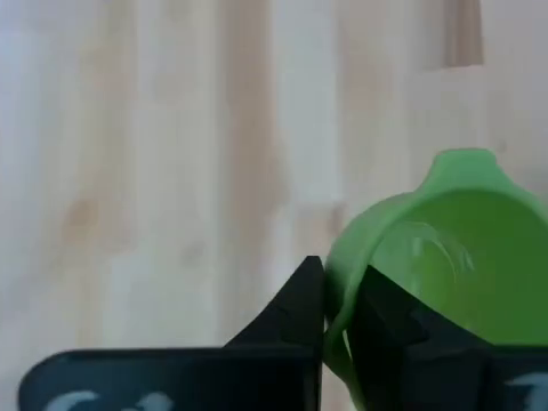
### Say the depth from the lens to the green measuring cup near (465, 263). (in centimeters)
12.0 centimeters.

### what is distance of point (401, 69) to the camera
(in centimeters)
21.4 centimeters.

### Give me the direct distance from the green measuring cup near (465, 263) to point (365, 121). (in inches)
4.7 inches.

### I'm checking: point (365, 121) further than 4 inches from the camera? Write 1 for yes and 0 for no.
1

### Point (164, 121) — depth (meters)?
0.256 meters.

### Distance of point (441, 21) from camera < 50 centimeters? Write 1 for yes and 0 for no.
1

